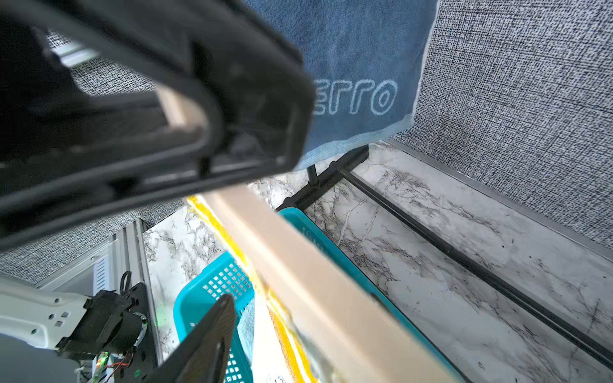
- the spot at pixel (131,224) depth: 64.3 centimetres
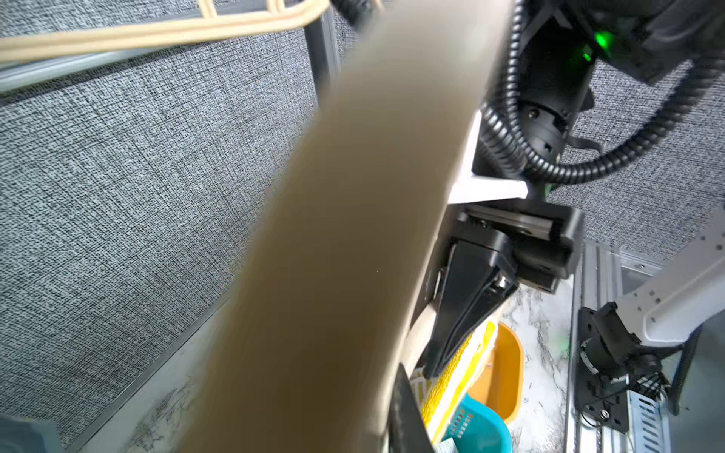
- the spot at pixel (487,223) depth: 13.5 centimetres
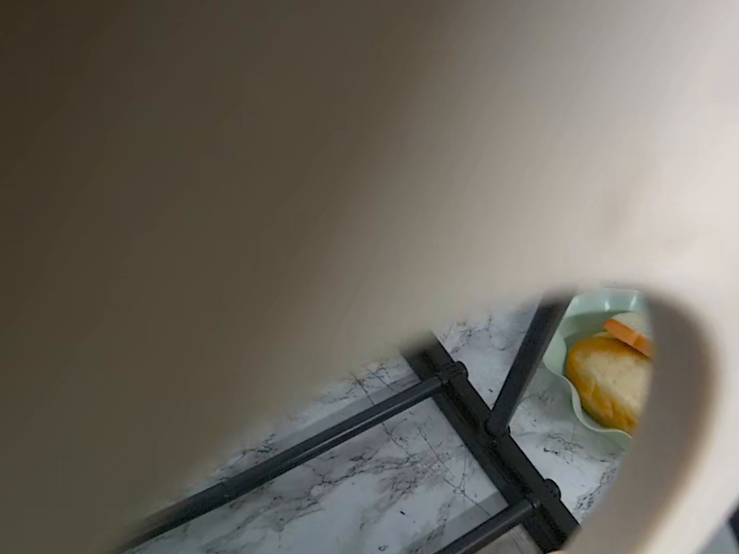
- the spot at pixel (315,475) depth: 54.0 centimetres
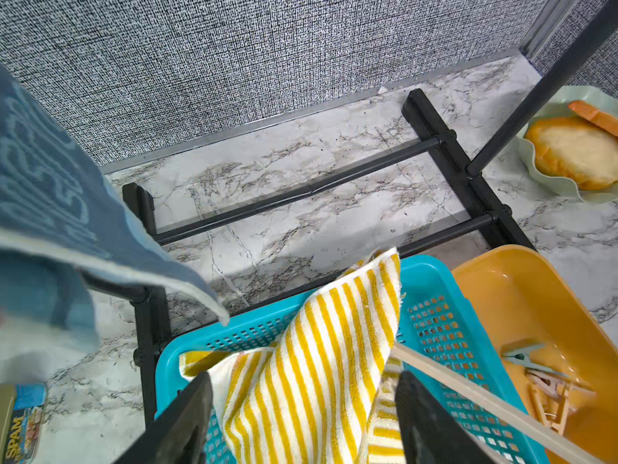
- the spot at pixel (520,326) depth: 38.1 centimetres
